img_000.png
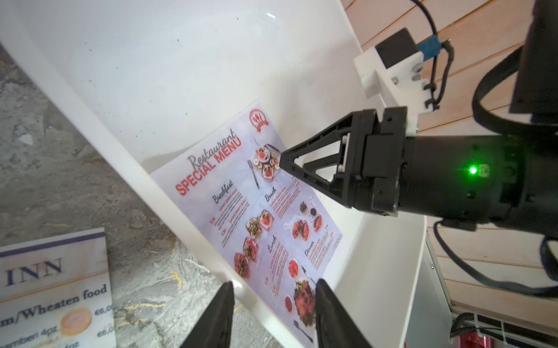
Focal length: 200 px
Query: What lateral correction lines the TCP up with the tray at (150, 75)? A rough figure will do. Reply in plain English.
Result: Should be 4 inches left.
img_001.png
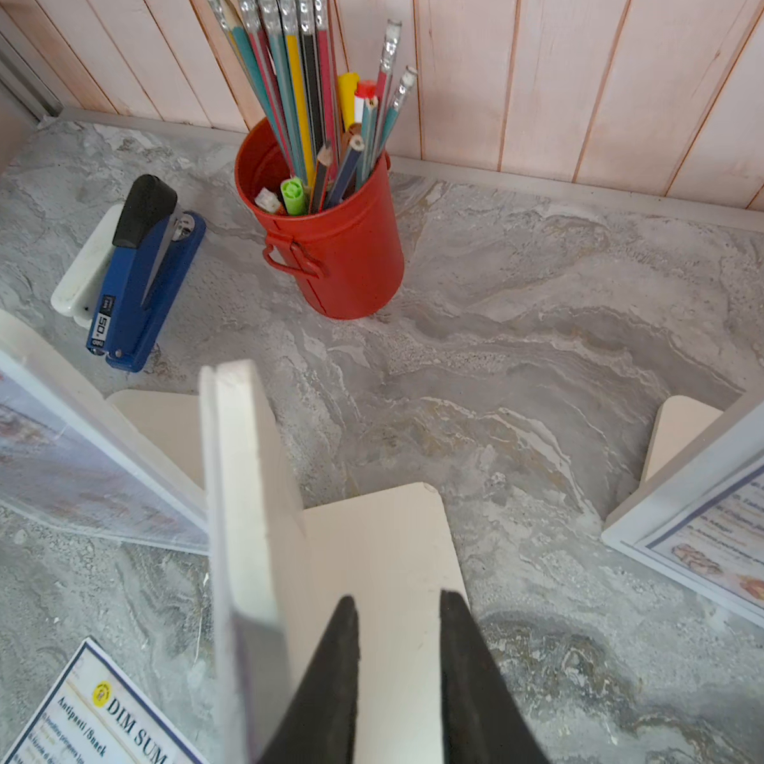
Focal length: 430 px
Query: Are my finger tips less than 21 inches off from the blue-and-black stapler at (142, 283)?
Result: yes
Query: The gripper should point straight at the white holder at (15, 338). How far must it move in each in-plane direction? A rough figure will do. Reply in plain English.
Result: The move is 5 inches left and 1 inch up.
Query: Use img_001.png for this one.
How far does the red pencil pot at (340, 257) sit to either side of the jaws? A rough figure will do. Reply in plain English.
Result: Maybe 2 inches left.
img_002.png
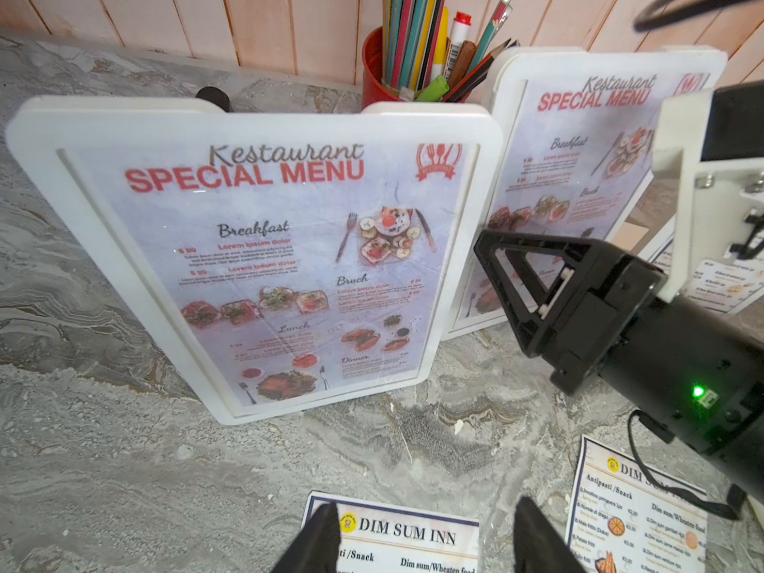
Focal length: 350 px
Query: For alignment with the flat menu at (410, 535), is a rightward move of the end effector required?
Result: no
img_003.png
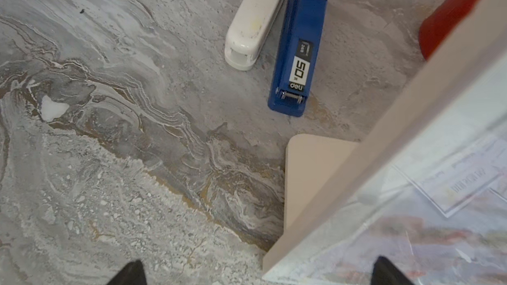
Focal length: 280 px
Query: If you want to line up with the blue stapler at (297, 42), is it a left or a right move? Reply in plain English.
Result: Right, that's it.
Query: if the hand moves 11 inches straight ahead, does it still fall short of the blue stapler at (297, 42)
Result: no
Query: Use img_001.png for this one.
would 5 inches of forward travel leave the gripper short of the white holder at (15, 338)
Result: no
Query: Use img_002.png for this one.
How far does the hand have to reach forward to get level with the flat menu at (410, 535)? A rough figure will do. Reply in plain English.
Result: Approx. 4 inches.
